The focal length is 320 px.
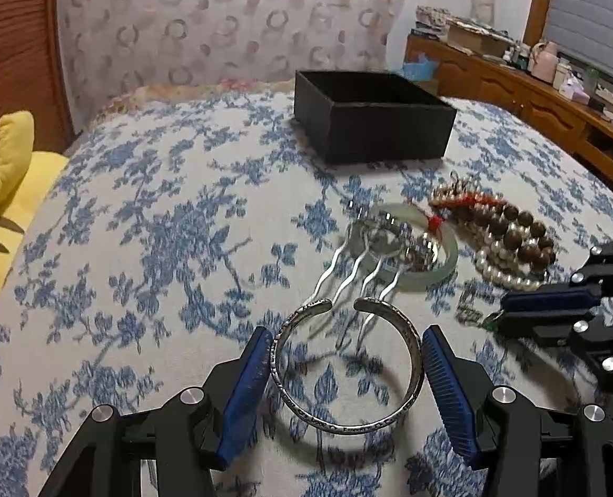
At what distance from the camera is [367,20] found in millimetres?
1783

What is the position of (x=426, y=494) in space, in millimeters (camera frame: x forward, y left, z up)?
(98, -46, -102)

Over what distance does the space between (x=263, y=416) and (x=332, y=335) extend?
0.178 ft

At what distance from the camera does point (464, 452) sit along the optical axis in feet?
0.208

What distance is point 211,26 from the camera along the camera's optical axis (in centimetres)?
161.6

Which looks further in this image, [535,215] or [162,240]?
[535,215]

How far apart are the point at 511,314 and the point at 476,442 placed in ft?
0.368

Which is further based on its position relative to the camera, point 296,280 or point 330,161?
point 330,161

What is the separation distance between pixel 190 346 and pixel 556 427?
15.5 centimetres

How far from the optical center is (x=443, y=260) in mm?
198

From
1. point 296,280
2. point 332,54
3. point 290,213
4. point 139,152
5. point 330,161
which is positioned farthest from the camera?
point 332,54

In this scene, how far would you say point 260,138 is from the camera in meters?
0.316

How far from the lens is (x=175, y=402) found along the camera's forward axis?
0.249 feet

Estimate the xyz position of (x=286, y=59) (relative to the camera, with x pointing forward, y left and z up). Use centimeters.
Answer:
(190.2, 16.7, 125.7)

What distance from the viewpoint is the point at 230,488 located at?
101 mm

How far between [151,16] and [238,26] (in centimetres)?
58.1

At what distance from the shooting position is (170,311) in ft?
0.541

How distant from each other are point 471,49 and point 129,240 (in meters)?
2.003

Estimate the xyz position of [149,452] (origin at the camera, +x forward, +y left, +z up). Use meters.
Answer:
(0.066, 0.043, -0.053)

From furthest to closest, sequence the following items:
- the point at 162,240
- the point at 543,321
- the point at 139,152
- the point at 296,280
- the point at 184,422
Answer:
the point at 139,152
the point at 162,240
the point at 296,280
the point at 543,321
the point at 184,422

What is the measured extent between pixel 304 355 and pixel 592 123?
4.861 ft

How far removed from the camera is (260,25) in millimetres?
1698
